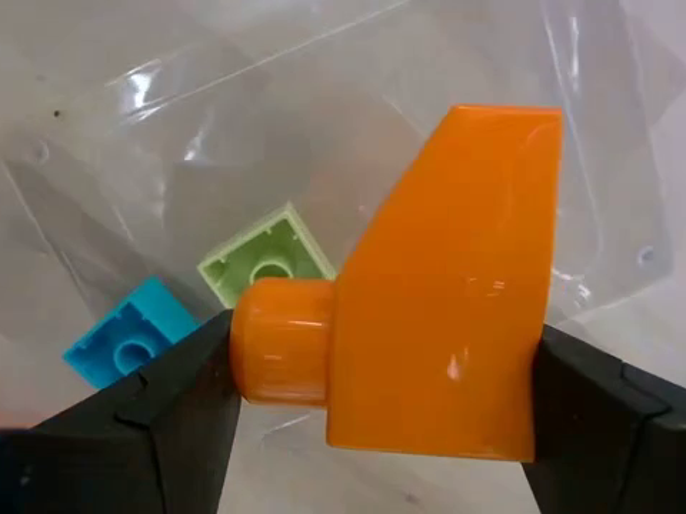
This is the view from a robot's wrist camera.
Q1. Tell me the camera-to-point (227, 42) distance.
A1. 0.15 m

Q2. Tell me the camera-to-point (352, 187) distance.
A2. 0.16 m

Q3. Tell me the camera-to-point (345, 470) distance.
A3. 0.19 m

